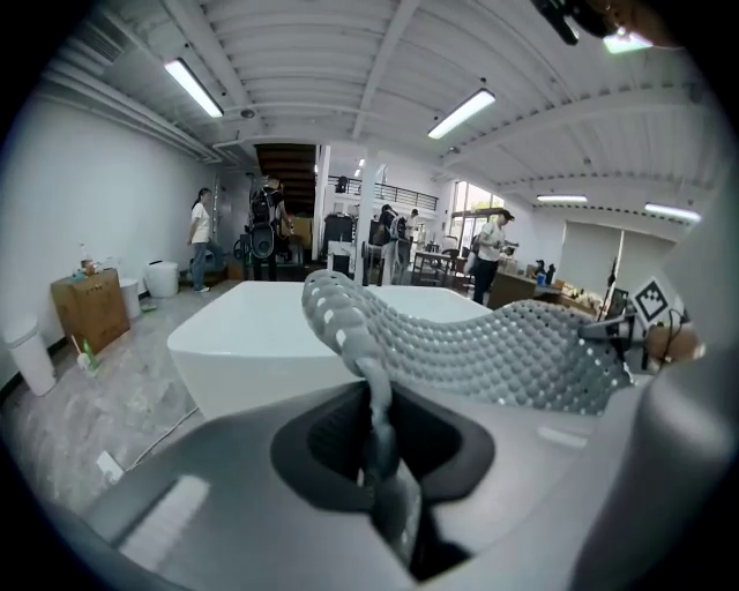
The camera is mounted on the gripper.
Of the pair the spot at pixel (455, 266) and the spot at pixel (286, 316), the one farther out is the spot at pixel (455, 266).
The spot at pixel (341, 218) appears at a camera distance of 3.11 m.
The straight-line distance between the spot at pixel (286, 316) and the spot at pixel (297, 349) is 0.21 m.
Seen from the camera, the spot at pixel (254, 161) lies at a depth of 2.89 m.
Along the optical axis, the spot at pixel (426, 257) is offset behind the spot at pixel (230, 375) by 2.98 m.
